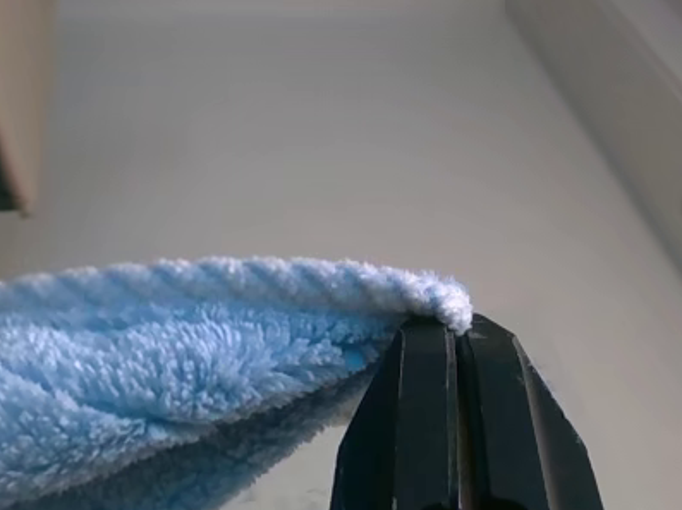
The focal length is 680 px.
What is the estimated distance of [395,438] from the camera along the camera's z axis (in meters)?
0.086

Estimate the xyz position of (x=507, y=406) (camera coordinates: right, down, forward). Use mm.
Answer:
(23, 21, 94)

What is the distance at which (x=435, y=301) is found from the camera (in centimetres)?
11.5

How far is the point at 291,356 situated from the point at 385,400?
25mm

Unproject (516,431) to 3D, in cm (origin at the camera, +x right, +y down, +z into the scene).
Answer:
(2.4, 2.4, 9.0)

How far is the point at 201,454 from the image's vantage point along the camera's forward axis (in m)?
0.124

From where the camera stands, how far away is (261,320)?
11.7 centimetres

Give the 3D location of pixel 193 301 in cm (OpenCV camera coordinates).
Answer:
(-2.5, 0.8, 11.6)

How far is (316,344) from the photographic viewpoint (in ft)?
0.384

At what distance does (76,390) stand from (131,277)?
2.0 cm

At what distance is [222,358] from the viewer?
0.112 m

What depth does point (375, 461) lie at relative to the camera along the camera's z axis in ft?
0.280

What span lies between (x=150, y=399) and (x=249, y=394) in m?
0.016

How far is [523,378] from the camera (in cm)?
10.0

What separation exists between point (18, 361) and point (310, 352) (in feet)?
0.151

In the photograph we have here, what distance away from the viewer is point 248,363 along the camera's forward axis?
11.3 cm
